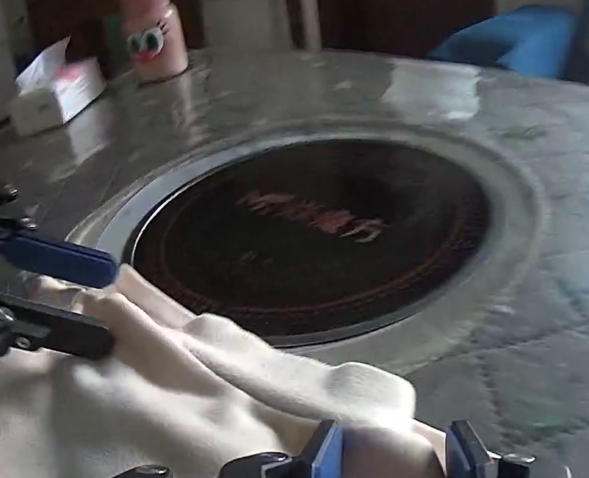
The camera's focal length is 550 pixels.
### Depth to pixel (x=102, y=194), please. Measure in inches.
I'd estimate 16.8 inches.

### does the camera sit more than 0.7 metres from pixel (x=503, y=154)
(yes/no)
No

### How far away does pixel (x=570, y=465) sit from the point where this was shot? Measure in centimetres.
It's 15.8 centimetres away.

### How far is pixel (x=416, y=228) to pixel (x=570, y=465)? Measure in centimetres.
My estimate is 17.4 centimetres.

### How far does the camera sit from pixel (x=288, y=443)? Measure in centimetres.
I'd say 15.3 centimetres.

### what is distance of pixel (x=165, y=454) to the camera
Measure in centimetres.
15.5 centimetres.

